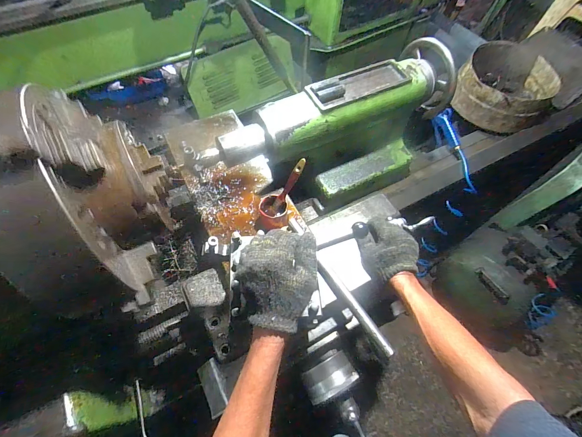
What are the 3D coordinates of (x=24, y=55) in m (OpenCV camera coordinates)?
(-1.052, -0.640, 1.133)

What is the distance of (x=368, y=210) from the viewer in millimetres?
769

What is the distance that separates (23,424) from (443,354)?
800mm

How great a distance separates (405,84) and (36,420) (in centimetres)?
107.0

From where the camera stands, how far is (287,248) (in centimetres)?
36.7

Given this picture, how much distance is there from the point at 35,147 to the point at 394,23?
1.931 meters

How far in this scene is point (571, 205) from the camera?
0.969 m

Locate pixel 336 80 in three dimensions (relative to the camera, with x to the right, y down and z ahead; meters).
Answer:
(0.100, -0.306, 0.638)

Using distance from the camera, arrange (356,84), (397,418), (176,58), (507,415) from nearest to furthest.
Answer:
1. (507,415)
2. (356,84)
3. (397,418)
4. (176,58)

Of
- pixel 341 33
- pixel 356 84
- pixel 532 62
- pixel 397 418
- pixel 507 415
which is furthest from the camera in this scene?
pixel 341 33

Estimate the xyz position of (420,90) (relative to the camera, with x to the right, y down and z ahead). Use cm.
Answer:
(31.3, -31.0, 69.5)

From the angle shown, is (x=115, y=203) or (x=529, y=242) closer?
(x=115, y=203)

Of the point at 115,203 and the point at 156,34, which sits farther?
the point at 156,34

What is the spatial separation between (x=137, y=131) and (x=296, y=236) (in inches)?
61.14

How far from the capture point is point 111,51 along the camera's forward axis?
1.268m

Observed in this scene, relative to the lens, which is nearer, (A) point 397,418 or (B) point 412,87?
(B) point 412,87

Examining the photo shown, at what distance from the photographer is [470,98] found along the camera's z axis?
94.1cm

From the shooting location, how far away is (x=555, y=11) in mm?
1601

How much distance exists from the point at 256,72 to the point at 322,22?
1.403 feet

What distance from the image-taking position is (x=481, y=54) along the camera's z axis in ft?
3.401

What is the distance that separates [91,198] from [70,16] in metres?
1.156

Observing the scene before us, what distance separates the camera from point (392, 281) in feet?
1.698

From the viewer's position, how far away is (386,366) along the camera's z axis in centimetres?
135.2
